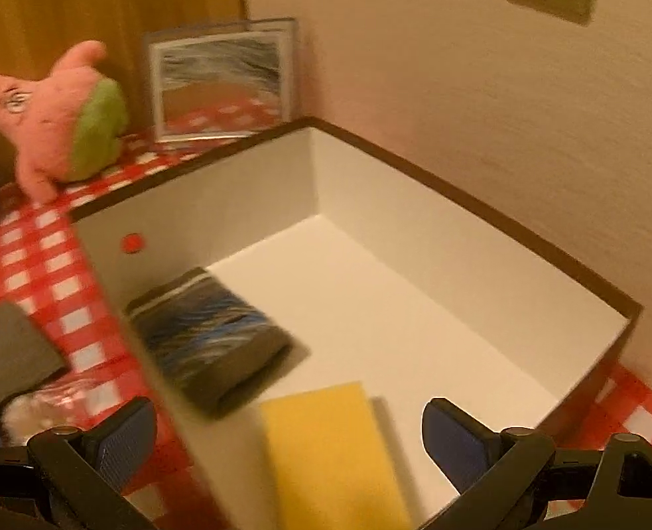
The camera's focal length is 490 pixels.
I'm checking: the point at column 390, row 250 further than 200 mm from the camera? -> Yep
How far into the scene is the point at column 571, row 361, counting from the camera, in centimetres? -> I'd estimate 30.4 cm.
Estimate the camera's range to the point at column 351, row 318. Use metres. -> The depth is 0.412 m.
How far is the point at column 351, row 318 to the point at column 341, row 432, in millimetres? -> About 134 mm.
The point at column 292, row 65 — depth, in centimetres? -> That's 59.8 cm.
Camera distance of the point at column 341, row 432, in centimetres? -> Estimated at 29.2 cm.
